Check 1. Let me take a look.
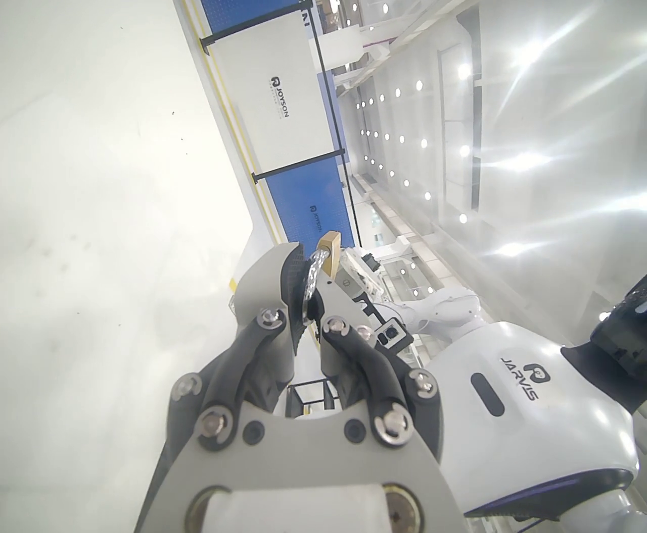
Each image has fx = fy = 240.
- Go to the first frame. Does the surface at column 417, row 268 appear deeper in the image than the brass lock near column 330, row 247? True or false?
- true
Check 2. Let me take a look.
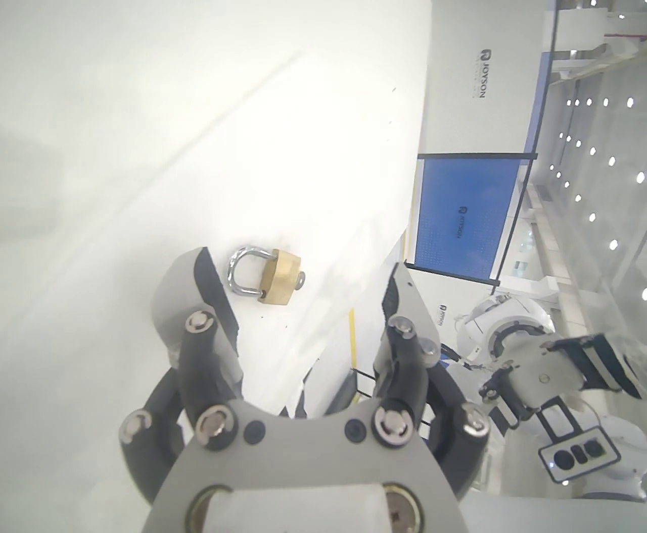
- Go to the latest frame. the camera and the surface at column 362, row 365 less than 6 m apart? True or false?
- true
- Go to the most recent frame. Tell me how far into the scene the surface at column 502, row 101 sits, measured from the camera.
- about 1.95 m
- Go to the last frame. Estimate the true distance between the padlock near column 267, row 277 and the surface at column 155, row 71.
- about 0.14 m
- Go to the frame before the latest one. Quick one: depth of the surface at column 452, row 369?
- about 0.42 m
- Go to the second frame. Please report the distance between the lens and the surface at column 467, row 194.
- about 2.45 m
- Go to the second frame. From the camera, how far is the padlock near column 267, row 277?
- about 0.19 m
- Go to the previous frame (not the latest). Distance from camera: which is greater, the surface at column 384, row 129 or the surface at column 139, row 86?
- the surface at column 384, row 129
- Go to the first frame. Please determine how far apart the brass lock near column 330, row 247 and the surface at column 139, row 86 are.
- about 0.41 m
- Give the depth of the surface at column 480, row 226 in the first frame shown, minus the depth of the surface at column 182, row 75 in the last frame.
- 4.47 m
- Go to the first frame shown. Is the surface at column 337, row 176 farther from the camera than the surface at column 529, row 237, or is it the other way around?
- the surface at column 529, row 237
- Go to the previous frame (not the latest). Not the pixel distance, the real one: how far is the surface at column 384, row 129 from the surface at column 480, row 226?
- about 3.67 m
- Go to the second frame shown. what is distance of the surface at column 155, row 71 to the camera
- about 0.10 m
